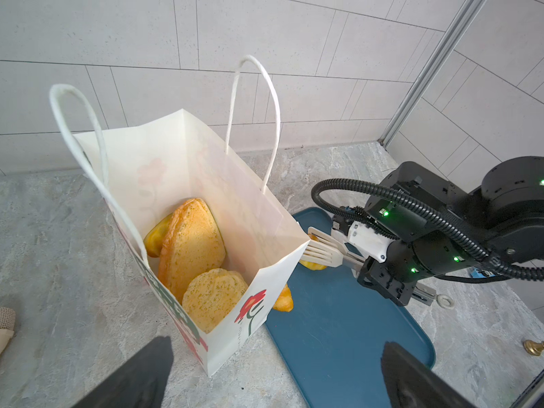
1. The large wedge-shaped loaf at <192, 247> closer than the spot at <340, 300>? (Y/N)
Y
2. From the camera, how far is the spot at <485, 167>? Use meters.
Estimated at 0.636 meters.
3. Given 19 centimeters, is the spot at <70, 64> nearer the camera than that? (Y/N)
N
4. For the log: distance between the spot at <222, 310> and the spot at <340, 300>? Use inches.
Straight line: 10.5 inches.
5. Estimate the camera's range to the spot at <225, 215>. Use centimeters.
It's about 32.2 centimeters away.
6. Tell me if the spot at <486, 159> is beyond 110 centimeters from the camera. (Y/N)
N
